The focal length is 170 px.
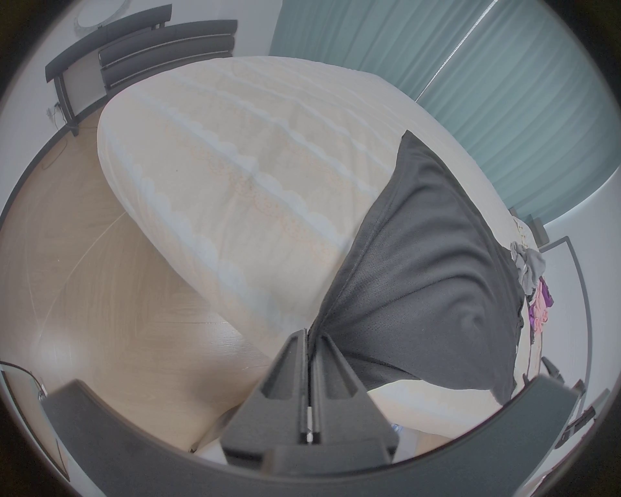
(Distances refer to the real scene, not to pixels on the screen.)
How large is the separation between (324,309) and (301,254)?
0.042m

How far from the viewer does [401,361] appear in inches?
4.75

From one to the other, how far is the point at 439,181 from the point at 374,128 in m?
0.148

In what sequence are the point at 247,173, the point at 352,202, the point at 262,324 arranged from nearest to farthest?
the point at 262,324 → the point at 247,173 → the point at 352,202

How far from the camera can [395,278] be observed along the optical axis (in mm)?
133

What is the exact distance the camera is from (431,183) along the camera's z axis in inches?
8.58

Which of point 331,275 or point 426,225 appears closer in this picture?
point 331,275

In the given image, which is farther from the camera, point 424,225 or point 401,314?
point 424,225

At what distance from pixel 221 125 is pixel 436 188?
307 mm

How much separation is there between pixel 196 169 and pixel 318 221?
0.112 m

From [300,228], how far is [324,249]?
0.024 metres

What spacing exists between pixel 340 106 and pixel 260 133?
196 millimetres

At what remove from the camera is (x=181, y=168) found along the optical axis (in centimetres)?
11.2

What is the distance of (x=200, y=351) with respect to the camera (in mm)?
366

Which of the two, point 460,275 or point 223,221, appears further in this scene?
point 460,275

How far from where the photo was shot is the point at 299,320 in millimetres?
106

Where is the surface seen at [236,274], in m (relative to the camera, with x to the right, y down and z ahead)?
(-0.048, 0.017, 0.104)

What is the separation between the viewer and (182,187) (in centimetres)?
10.7

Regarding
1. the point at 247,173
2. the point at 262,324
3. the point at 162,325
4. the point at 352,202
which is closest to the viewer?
the point at 262,324

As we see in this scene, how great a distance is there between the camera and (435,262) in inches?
6.22

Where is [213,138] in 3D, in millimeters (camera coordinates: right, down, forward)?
(-94, -107, 131)

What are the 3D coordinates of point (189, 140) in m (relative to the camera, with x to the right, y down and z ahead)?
(-0.117, -0.104, 0.122)

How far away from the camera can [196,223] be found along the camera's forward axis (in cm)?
10.4
